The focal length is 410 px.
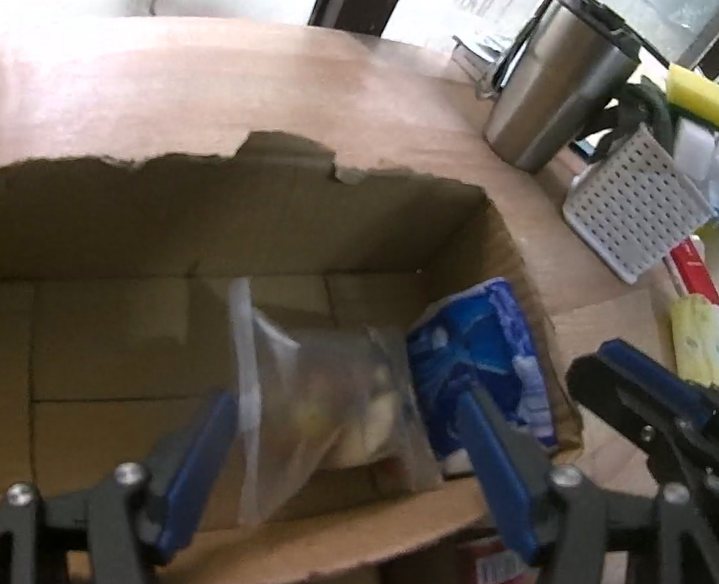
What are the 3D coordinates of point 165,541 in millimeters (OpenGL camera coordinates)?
(-36, -48, -60)

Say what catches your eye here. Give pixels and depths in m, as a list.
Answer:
- open cardboard box (188, 236): 0.148 m
- blue packet (485, 348): 0.155 m

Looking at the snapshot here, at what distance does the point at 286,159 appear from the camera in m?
0.134

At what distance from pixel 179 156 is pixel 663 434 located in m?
0.179

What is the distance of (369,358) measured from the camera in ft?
0.494

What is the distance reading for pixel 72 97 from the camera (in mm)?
203

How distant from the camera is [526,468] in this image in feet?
0.262

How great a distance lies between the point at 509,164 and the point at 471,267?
8.14 inches

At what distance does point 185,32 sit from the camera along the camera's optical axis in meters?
0.284

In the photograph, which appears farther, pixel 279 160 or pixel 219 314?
pixel 219 314

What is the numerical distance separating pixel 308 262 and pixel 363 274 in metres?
0.034

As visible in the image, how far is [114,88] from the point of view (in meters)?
0.221

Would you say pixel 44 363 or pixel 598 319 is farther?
pixel 598 319

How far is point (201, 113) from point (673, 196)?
0.360m

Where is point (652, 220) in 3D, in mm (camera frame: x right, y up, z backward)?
(245, 60, -271)

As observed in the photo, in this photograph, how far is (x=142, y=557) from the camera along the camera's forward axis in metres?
0.052

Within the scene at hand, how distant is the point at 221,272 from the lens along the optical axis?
174 millimetres

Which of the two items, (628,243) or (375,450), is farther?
(628,243)
